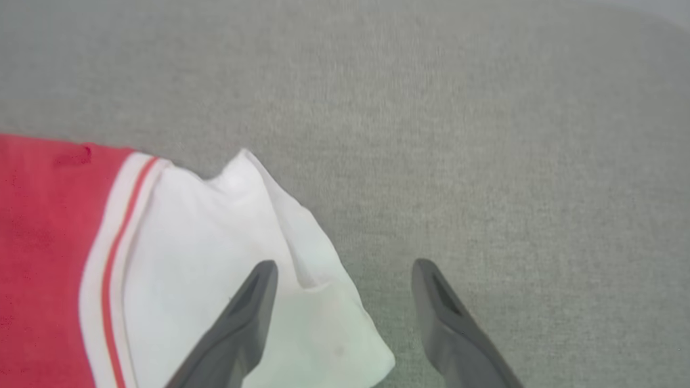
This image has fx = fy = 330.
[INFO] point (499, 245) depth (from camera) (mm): 178
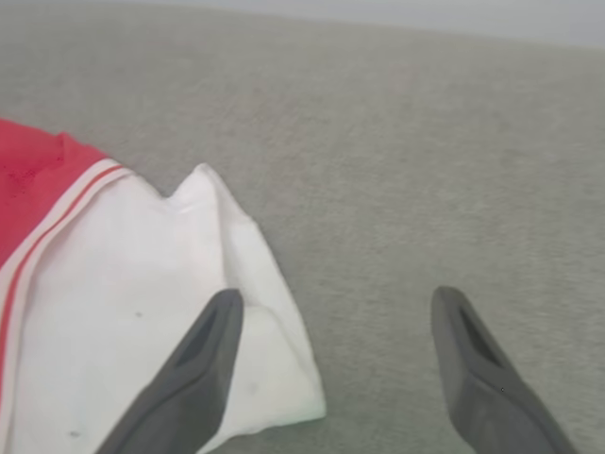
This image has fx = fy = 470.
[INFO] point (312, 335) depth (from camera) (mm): 192
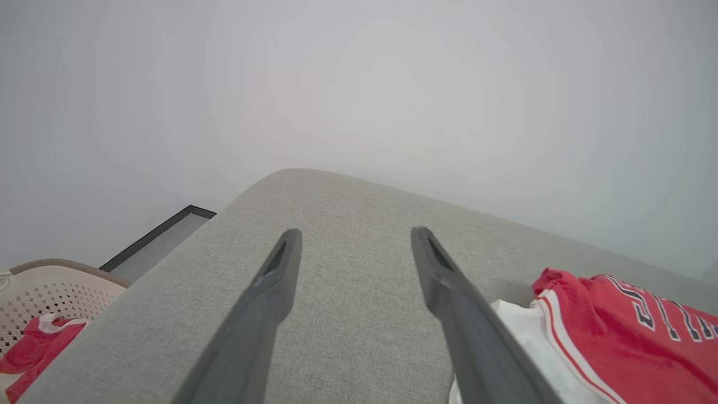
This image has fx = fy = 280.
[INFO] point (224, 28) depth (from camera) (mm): 576
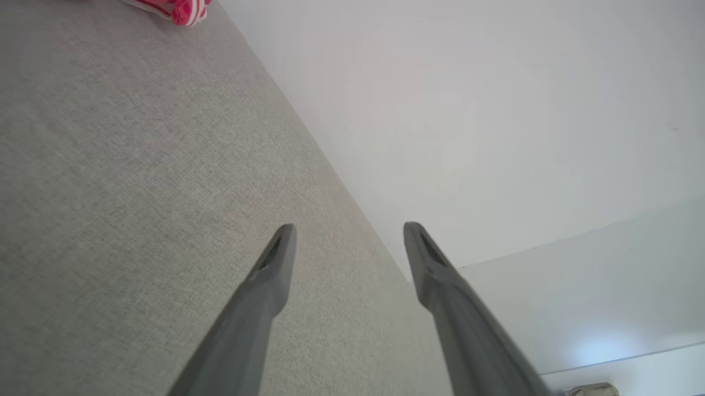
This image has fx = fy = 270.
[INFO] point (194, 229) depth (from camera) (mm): 179
